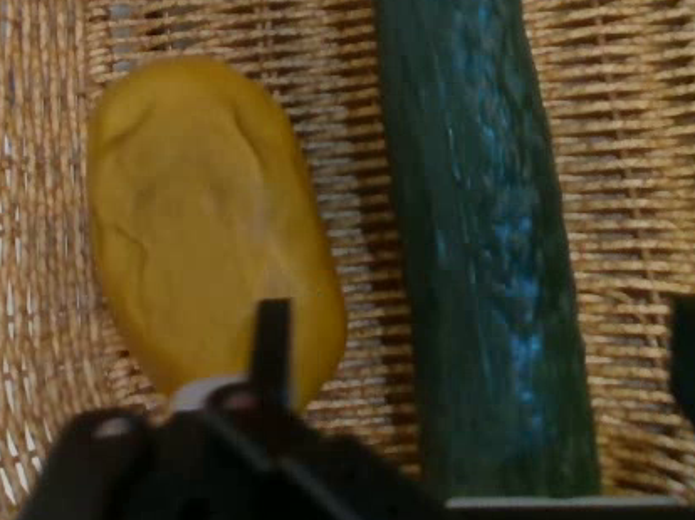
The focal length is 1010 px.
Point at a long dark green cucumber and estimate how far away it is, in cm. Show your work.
Pixel: (467, 131)
Endpoints: (387, 136), (547, 115)
Apparent size = sqrt((547 - 387)^2 + (136 - 115)^2) = 161 px
True size ≈ 3.5 cm
Depth = focal length * true size / apparent size = 1010 * 3.5 / 161 = 22.0 cm
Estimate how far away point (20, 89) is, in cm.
28.0
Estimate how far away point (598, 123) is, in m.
0.266
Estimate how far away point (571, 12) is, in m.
0.274
